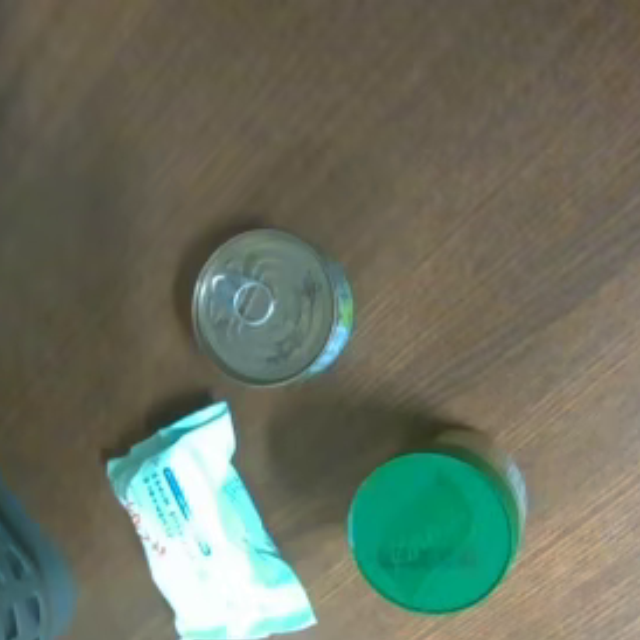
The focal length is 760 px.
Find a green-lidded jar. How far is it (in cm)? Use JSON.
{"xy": [437, 512], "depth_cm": 29.6}
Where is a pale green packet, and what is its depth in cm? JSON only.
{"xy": [220, 571], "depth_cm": 38.3}
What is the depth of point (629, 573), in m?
0.348
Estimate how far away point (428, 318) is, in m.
0.371
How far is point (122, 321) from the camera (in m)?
0.437
